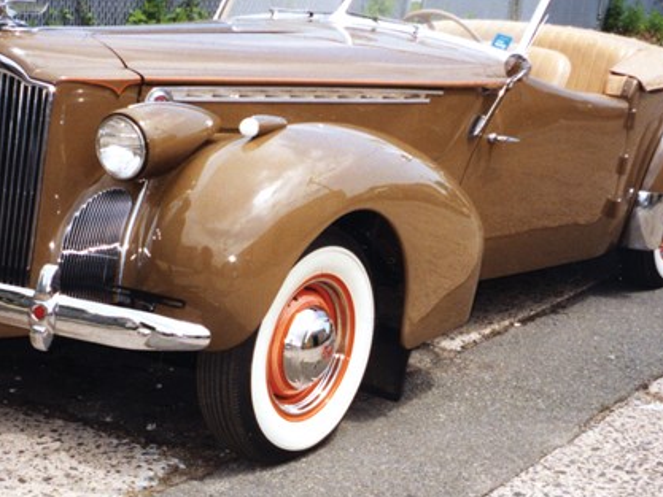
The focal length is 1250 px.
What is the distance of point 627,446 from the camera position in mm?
4079

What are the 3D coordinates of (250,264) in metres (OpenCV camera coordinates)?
(-0.22, 0.04, 3.40)

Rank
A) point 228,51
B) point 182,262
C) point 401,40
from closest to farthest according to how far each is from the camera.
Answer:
1. point 182,262
2. point 228,51
3. point 401,40

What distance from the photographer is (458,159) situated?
4.63 metres

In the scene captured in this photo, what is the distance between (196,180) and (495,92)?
162 centimetres

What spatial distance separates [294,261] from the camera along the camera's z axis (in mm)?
3542

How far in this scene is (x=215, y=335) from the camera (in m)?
3.40

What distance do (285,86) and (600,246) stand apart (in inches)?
85.8

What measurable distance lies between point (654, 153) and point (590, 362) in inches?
51.1

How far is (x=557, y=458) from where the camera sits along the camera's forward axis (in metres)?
3.95

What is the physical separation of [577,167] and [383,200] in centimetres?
171

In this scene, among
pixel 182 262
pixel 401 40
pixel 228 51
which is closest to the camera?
pixel 182 262

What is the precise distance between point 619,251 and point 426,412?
88.2 inches

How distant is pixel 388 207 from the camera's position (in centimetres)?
386

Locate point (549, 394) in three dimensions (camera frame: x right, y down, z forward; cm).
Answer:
(80, 54, 456)

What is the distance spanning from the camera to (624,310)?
575 cm

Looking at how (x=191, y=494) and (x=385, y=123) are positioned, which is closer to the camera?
(x=191, y=494)

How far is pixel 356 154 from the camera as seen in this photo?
3826 mm

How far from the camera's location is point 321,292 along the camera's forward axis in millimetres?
3867

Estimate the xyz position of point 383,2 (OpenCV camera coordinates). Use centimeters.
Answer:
(22, -102, 519)

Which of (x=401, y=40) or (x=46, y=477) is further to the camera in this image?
(x=401, y=40)

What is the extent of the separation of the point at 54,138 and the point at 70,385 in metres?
1.02
